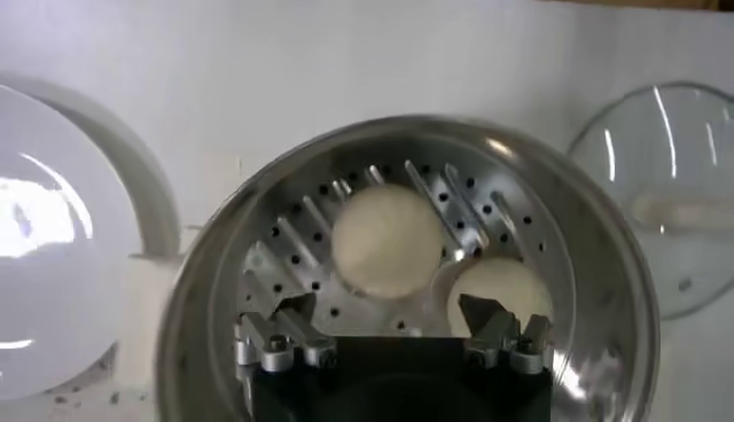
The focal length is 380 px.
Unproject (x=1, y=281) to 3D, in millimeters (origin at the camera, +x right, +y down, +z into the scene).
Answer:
(-386, 72, 391)

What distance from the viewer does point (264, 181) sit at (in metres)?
0.201

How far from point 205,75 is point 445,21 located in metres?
0.259

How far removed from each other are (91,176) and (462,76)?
1.314 feet

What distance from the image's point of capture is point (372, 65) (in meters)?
0.400

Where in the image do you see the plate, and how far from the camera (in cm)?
(46, 287), 39.6 cm

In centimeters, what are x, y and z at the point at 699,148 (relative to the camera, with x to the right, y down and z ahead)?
(39.7, -7.8, 45.1)

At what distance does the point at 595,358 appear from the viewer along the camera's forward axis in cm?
27.9

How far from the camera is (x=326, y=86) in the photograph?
1.308 ft

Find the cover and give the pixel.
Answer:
(676, 195)

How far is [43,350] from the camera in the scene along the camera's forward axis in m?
0.403

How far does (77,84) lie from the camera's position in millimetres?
374

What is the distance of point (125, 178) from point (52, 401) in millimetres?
268

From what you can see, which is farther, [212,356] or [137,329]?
[212,356]

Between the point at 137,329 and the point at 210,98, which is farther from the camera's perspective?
the point at 210,98

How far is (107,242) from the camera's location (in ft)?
1.277

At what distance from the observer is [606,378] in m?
0.266

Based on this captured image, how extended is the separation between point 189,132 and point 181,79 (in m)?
0.053

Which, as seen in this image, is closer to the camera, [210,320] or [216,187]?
[210,320]
